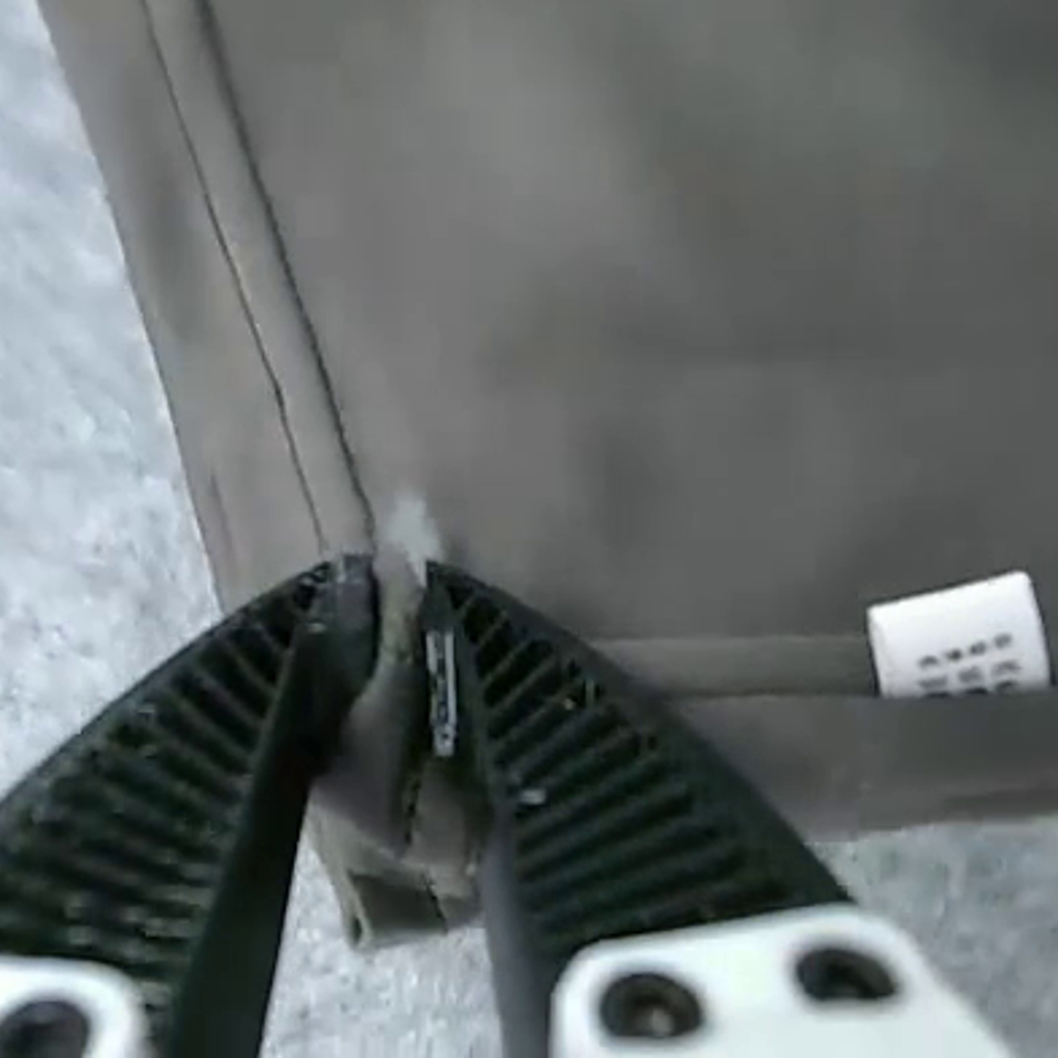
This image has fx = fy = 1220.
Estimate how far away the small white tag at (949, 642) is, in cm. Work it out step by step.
Actual size: about 2.1 cm
Edge pixels: (874, 655), (1042, 627)
Size in the image = sqrt((1042 - 874)^2 + (655 - 627)^2) = 170 px
Depth = focal length * actual size / size in the image = 1220 * 2.1 / 170 = 15.1 cm
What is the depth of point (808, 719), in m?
0.15
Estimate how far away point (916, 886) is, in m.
0.17
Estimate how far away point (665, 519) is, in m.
0.15
